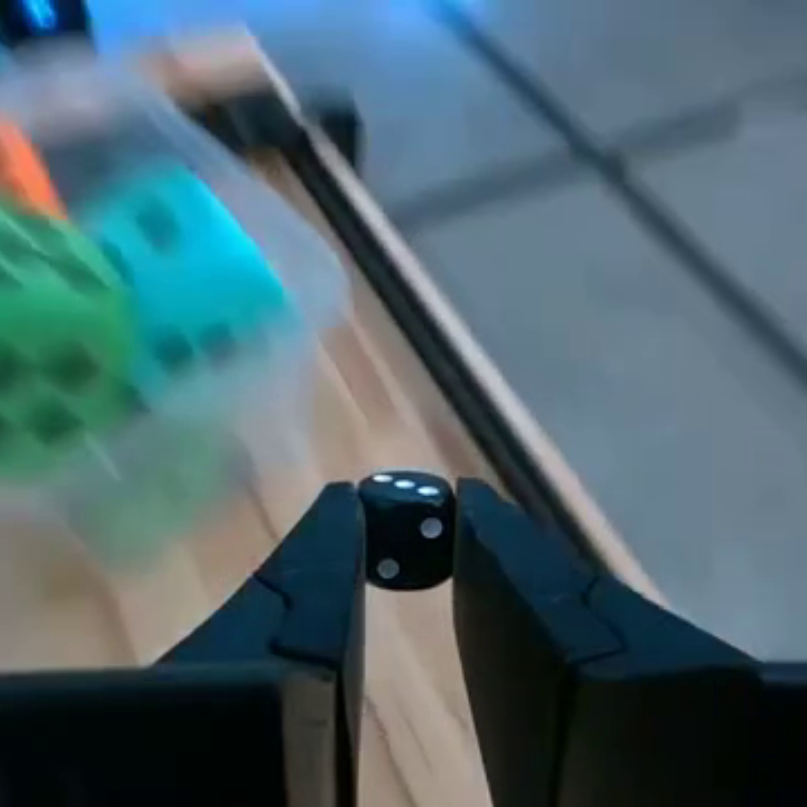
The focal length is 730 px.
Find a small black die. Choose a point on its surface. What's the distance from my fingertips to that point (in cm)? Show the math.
Where the fingertips would meet: at (421, 521), depth ≈ 10.9 cm
Small black die: at (406, 496), depth ≈ 10.5 cm
Forward = object depth − fingertip depth = 10.5 − 10.9 = -0.4 cm
Right of the fingertips ≈ -0.2 cm
Down from the fingertips ≈ -0.4 cm
Straight-line distance = √(forward² + right² + down²) = √((-0.4)² + (-0.2)² + (-0.4)²) = 0.6 cm
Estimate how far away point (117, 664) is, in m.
0.377
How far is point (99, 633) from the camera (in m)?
0.385
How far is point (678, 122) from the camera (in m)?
2.012
